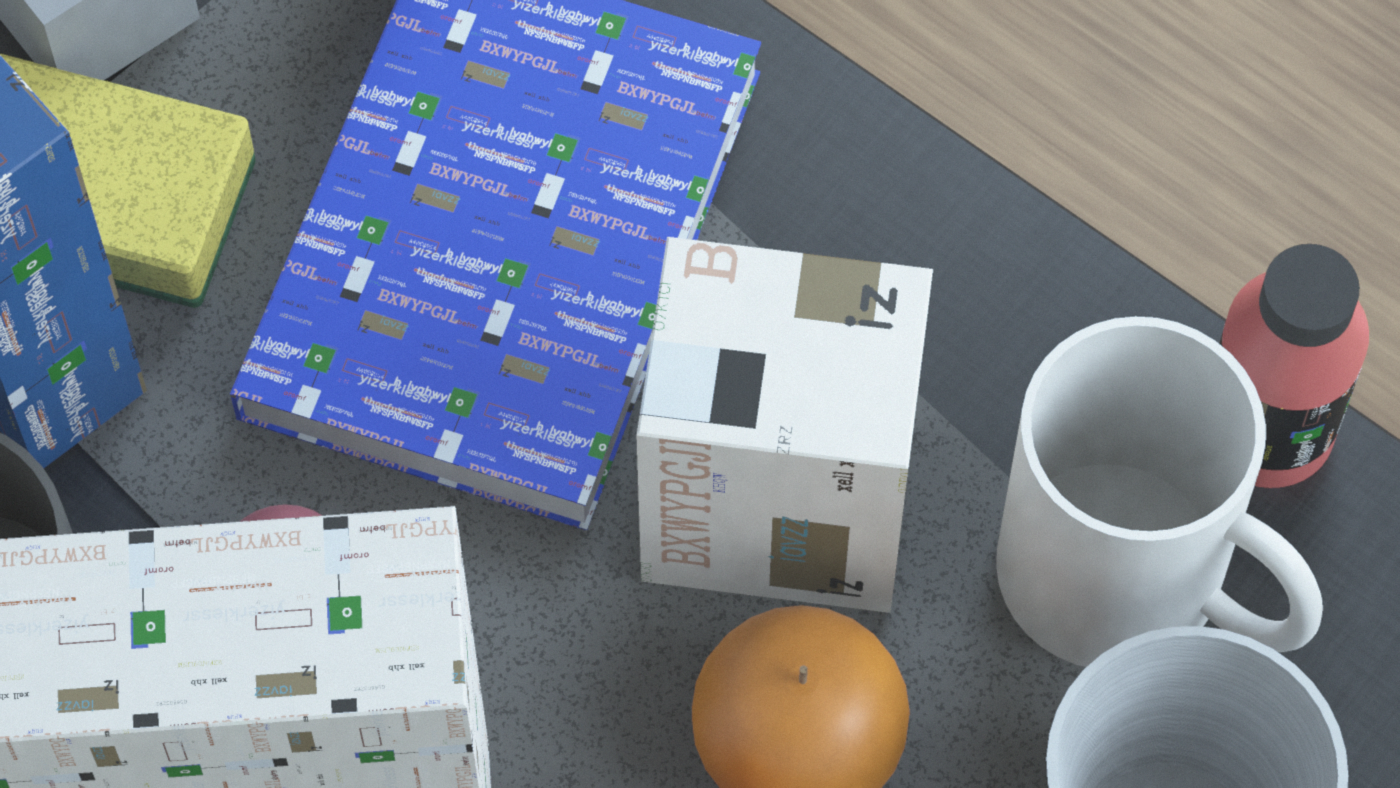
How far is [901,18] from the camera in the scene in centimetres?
217.1

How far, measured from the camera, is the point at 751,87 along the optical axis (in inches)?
56.26

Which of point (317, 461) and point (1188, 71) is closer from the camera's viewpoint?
point (317, 461)

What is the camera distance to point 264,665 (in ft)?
3.69

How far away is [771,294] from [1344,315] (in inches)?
7.10

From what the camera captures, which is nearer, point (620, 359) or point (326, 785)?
point (326, 785)

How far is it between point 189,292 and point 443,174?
9.5 cm

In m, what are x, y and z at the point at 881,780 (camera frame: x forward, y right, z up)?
(1.288, 0.057, -0.122)

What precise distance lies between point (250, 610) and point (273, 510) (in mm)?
193

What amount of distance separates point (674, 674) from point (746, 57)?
22.1cm

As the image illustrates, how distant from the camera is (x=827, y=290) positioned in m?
1.26

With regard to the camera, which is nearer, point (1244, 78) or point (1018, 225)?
point (1018, 225)

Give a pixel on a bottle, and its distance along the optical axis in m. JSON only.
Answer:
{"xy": [1299, 355], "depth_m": 1.291}

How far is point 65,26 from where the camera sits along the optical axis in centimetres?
138.6

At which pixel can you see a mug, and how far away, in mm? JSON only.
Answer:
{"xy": [1140, 466], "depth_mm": 1365}

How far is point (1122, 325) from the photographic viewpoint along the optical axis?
1267 mm

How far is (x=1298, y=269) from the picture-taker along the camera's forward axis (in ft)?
4.21

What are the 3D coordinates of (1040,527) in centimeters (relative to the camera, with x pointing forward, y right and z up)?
(126.9, 10.6, -4.2)

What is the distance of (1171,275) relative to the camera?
6.922 feet
